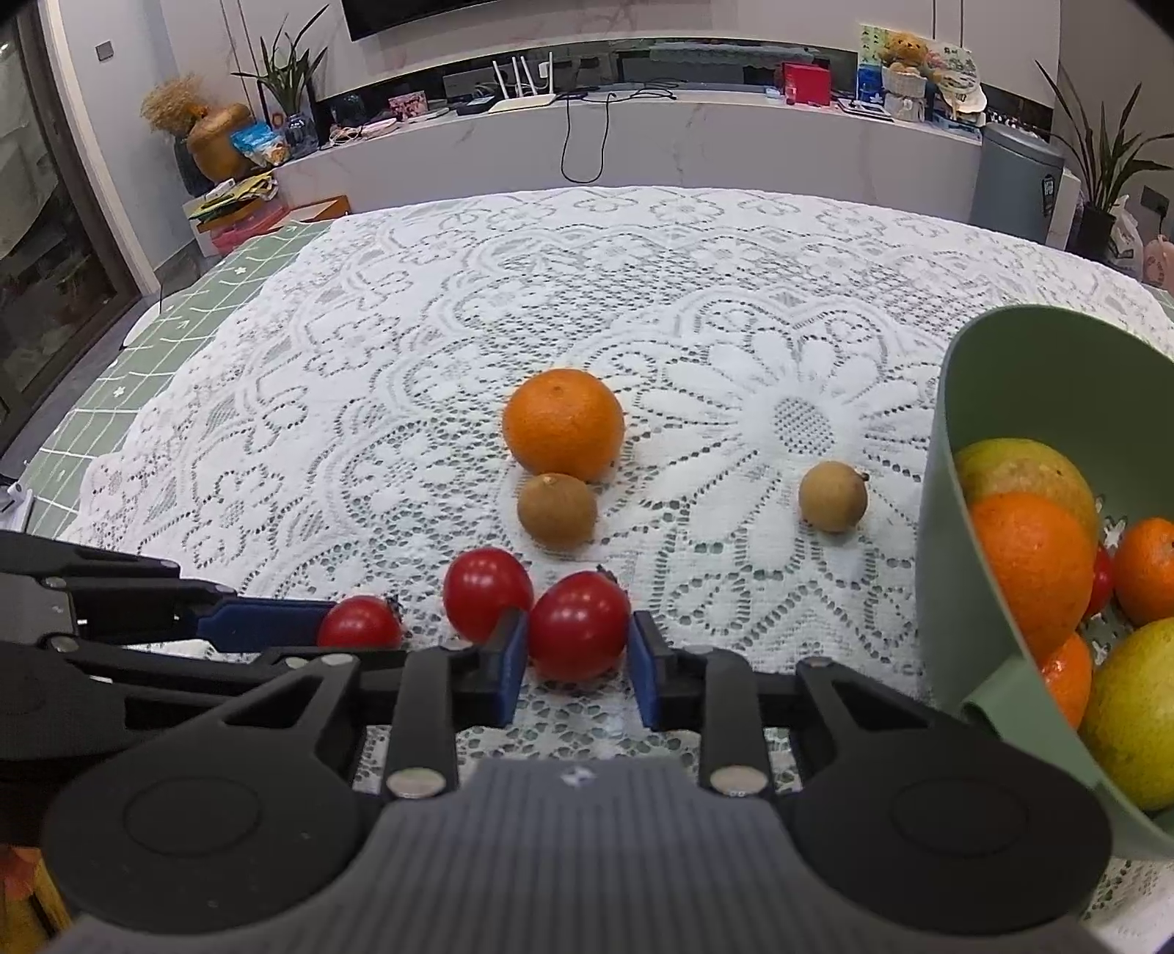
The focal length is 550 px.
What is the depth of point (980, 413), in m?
0.152
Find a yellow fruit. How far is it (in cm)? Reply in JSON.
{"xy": [1004, 465], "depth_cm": 12.6}
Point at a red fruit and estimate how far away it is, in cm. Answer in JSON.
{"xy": [580, 617], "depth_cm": 13.8}
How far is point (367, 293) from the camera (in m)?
0.371
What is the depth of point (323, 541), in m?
0.219
